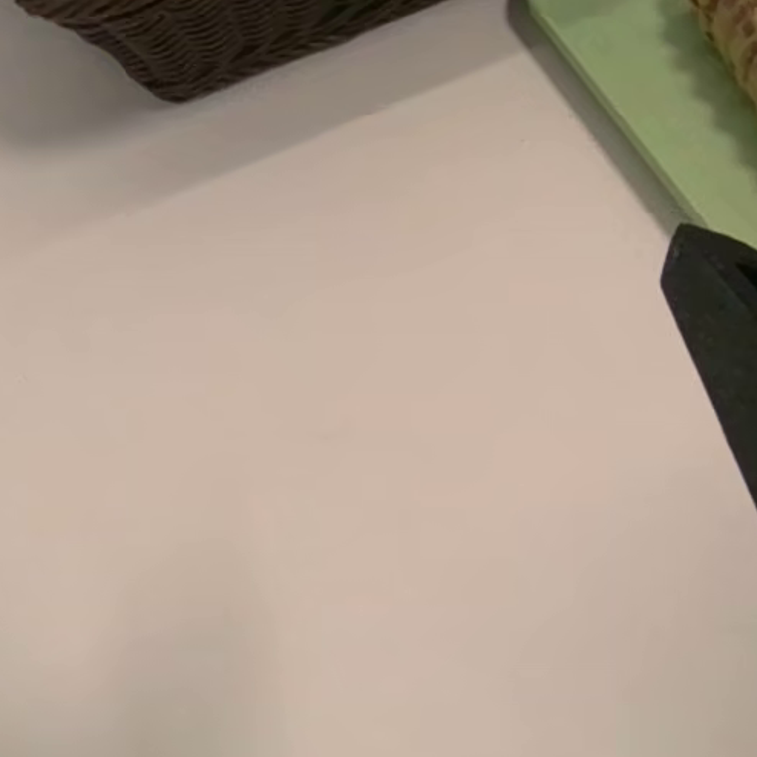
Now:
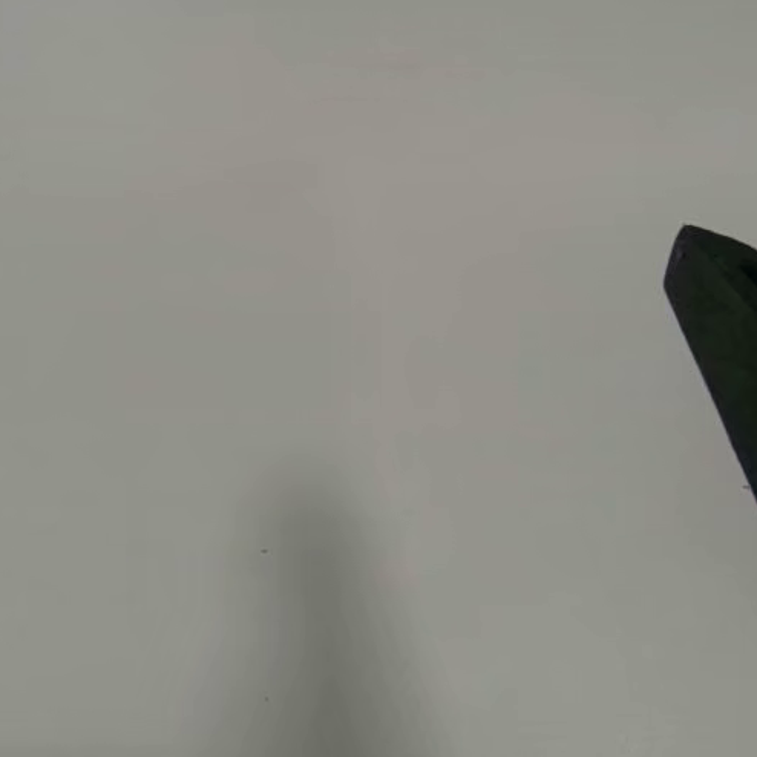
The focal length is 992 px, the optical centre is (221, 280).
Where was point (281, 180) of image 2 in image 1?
[269, 600]
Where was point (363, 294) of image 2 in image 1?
[371, 717]
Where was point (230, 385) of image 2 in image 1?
out of view
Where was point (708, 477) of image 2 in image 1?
out of view
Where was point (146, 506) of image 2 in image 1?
out of view
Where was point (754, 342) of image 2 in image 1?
on the gripper
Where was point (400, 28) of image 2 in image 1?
[313, 364]
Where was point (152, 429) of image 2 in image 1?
out of view
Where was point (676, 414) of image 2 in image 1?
out of view
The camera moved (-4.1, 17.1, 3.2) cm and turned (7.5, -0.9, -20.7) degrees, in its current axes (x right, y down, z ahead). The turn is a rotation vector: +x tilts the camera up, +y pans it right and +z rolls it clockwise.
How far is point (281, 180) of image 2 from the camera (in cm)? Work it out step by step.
In image 1: (269, 600)
Lens distortion: small
Corrected for the turn = (269, 600) rotated by (-7.5, 0.9, 20.7) degrees = (141, 747)
Parallax in y = 747 - 180 = 567 px
Pixels from centre = 747 - 280 = 467 px
Depth = (focal length * move down - pixels from centre * move ahead) / parallax = (992 * 17.1 - 467 * 3.2) / 567 = (16963.2 - 1494.4) / 567 = 15468.8 / 567 = 27.3 cm
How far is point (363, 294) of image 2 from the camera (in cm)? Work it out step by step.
In image 1: (371, 717)
Lens distortion: small
Corrected for the turn = (371, 717) rotated by (-7.5, 0.9, 20.7) degrees = (197, 911)
Parallax in y = 911 - 294 = 617 px
Pixels from centre = 911 - 280 = 631 px
Depth = (focal length * move down - pixels from centre * move ahead) / parallax = (992 * 17.1 - 631 * 3.2) / 617 = (16963.2 - 2019.2) / 617 = 14944 / 617 = 24.2 cm
